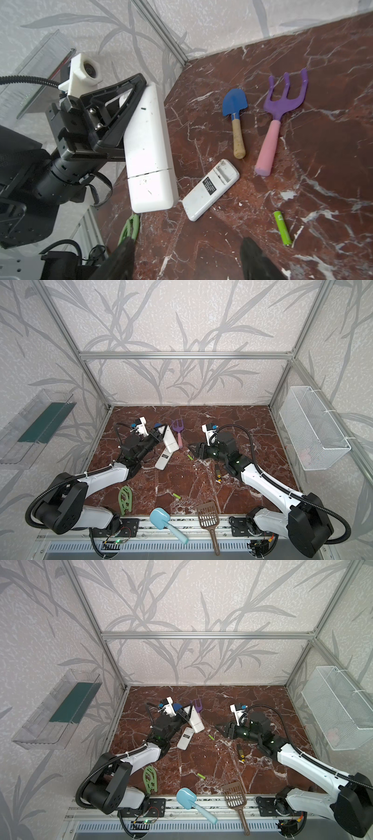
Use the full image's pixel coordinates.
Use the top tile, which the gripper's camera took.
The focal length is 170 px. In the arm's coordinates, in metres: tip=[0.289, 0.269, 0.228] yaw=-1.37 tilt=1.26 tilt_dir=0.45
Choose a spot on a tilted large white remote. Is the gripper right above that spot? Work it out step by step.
Tilted large white remote: pixel (149, 153)
Going straight down, the gripper lands at: (282, 276)
Error right in the image: about -0.048 m
Error up in the image: about 0.087 m
Image right, in the arm's axes = (cos(yaw), sin(yaw)) = (cos(-1.37), sin(-1.37)) = (0.199, -0.980)
Image up, in the arm's axes = (-sin(yaw), cos(yaw)) = (0.980, 0.199)
Move = error right * image right + error up * image up = -0.048 * (0.199, -0.980) + 0.087 * (0.980, 0.199) = (0.076, 0.064) m
Goal = tip + move = (0.289, 0.269) + (0.076, 0.064) = (0.365, 0.333) m
Distance to move = sqrt(0.076^2 + 0.064^2) = 0.099 m
Lined up (within 0.02 m)? 0.099 >= 0.02, so no
